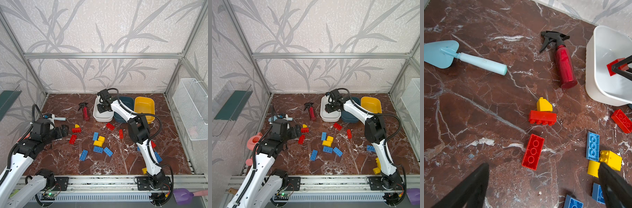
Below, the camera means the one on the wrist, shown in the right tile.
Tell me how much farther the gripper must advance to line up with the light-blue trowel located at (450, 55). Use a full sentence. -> Counting only the direction the gripper points, the light-blue trowel located at (450, 55) is ahead of the jaw tips by 21.9 centimetres.
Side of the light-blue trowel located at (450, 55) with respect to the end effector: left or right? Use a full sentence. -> The light-blue trowel located at (450, 55) is positioned to the gripper's left.
